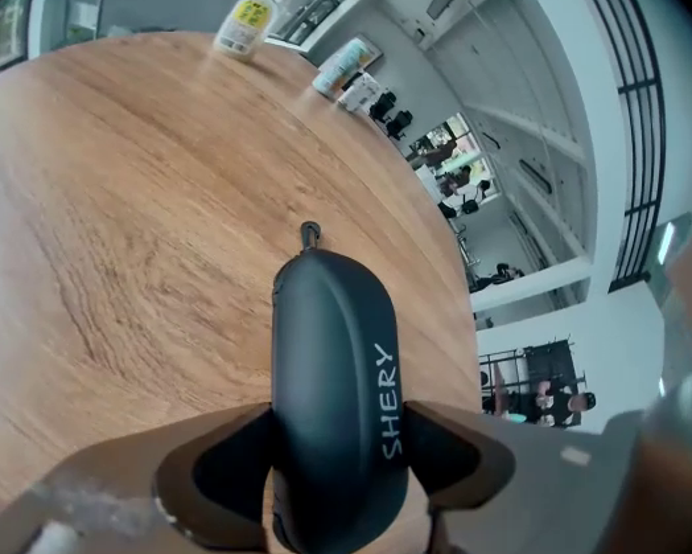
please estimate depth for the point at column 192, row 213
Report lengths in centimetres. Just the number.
10.1
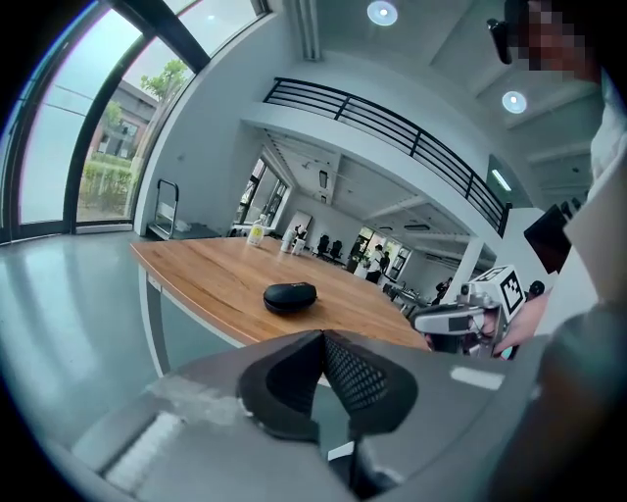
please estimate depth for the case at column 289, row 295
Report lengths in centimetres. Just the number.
32.2
